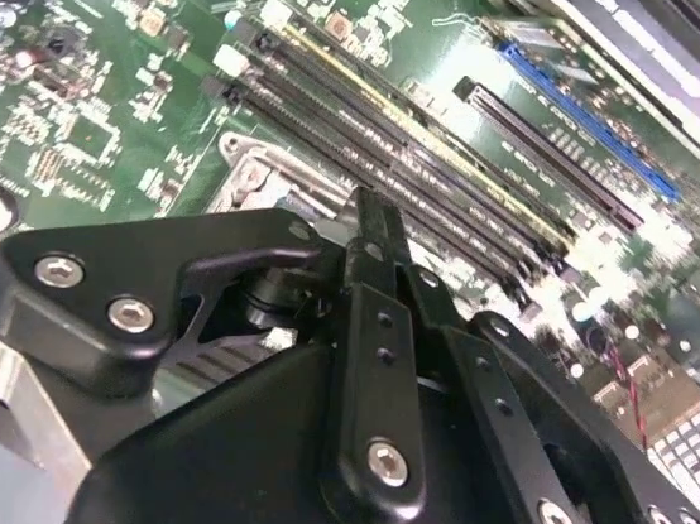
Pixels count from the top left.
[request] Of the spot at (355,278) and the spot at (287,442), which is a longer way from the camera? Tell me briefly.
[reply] the spot at (355,278)
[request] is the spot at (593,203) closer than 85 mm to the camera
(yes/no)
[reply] No
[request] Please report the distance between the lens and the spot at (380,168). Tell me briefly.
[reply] It's roughly 194 mm from the lens.
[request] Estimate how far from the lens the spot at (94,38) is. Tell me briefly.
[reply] The depth is 171 mm.
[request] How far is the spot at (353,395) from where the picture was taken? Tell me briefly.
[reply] It's about 72 mm away.
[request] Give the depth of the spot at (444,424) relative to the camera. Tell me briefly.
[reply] Close to 85 mm.
